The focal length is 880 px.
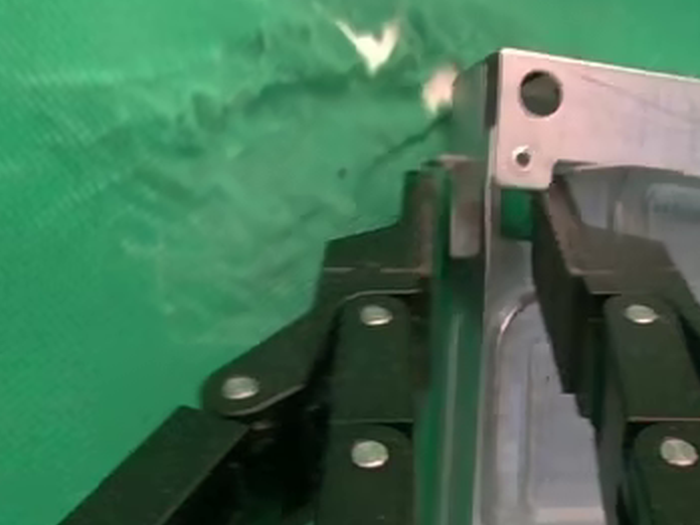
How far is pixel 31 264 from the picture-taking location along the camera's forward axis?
0.158m

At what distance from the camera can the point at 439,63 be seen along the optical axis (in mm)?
178

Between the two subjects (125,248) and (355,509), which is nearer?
(355,509)

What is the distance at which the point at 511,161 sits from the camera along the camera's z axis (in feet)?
0.462

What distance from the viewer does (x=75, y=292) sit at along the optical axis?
0.160 metres

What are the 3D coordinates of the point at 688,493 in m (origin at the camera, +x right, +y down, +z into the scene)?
(0.031, 0.021, 0.080)

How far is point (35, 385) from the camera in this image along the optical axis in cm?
15.8

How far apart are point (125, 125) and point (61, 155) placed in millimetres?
12

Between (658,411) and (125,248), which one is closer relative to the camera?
(658,411)

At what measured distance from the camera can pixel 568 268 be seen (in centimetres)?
11.7

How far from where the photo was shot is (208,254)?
6.54 inches

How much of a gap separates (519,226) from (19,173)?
8.6 centimetres

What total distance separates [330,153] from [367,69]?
0.060 ft

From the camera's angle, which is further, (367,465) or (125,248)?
(125,248)

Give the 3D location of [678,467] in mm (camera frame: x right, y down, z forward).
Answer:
(31, 20, 82)

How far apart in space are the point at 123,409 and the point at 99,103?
5.4cm

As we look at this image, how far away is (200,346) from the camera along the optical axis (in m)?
0.166

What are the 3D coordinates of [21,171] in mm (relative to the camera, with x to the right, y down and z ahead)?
(-56, -16, 156)

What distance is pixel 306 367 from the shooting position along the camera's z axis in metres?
0.103

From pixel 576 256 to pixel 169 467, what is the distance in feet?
0.200
